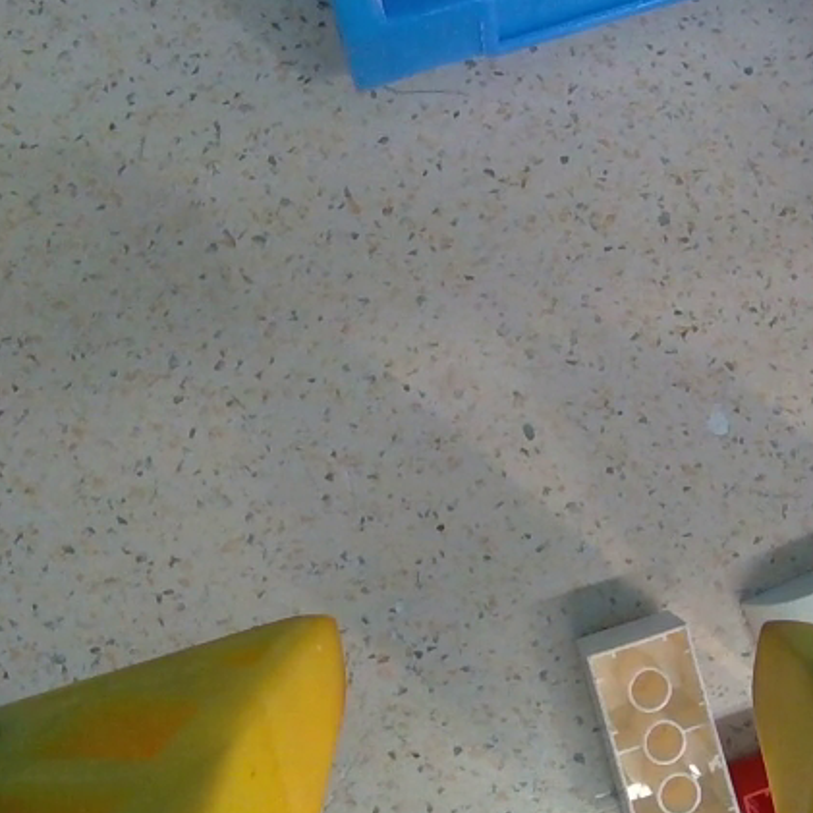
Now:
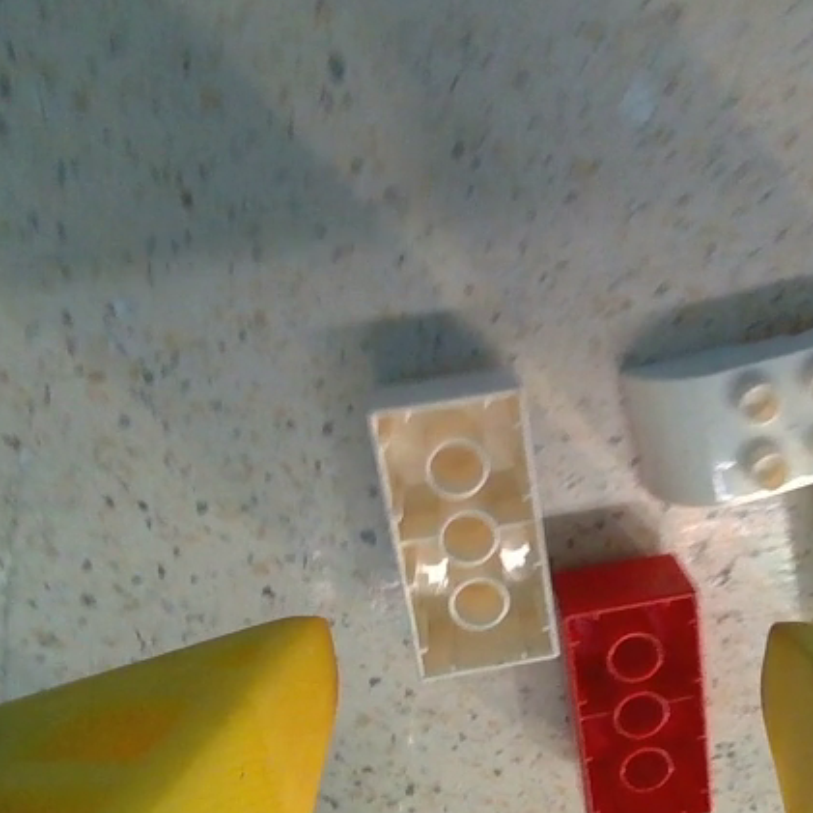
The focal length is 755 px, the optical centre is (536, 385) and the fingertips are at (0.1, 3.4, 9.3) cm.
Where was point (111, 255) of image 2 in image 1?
[393, 574]
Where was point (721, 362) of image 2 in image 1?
[811, 584]
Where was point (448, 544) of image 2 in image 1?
[651, 750]
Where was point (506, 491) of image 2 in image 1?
[685, 702]
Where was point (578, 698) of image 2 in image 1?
out of view
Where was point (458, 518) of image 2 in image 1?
[655, 727]
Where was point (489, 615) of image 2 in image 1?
[687, 804]
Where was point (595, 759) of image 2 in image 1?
out of view
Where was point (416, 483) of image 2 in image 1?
[621, 705]
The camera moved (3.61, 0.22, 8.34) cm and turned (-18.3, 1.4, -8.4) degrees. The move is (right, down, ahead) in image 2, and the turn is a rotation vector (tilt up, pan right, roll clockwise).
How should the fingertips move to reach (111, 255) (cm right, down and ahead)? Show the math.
Match in image 1: (393, 574)
Lens distortion: small
Corrected for the turn = (393, 574) rotated by (18.3, -1.4, 8.4) degrees = (369, 306)
Parallax in x = 369 - 111 = 258 px
Pixels from centre = 369 - 536 = -167 px
Depth = (focal length * move right - pixels from centre * move ahead) / parallax = (755 * 3.61 - (-167) * 8.34) / 258 = (2725.55 - (-1392.78)) / 258 = 4118.33 / 258 = 16.0 cm
Right of the camera = (x - centre x) * depth / focal length = (111 - 536) * 16.0 / 755 = -9.0 cm
Down from the camera = (y - centre y) * depth / focal length = (255 - 385) * 16.0 / 755 = -2.8 cm
Offset = (right, down, depth) - fingertips = (-9.0, -2.8, 16.0) - (0.1, 3.4, 9.3) = (-9.1, -6.2, 6.7) cm
Between the fingers? no
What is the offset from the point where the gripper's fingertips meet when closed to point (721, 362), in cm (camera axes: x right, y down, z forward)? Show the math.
Match in image 1: (811, 584)
Lens distortion: small
Corrected for the turn = (811, 584) rotated by (18.3, -1.4, 8.4) degrees = (767, 373)
Parallax in x = 767 - 721 = 46 px
Pixels from centre = 767 - 536 = 231 px
Depth = (focal length * move right - pixels from centre * move ahead) / parallax = (755 * 3.61 - 231 * 8.34) / 46 = (2725.55 - 1926.54) / 46 = 799.01 / 46 = 17.4 cm
Right of the camera = (x - centre x) * depth / focal length = (721 - 536) * 17.4 / 755 = 4.3 cm
Down from the camera = (y - centre y) * depth / focal length = (362 - 385) * 17.4 / 755 = -0.5 cm
Offset = (right, down, depth) - fingertips = (4.3, -0.5, 17.4) - (0.1, 3.4, 9.3) = (4.2, -3.9, 8.1) cm
Between the fingers? no
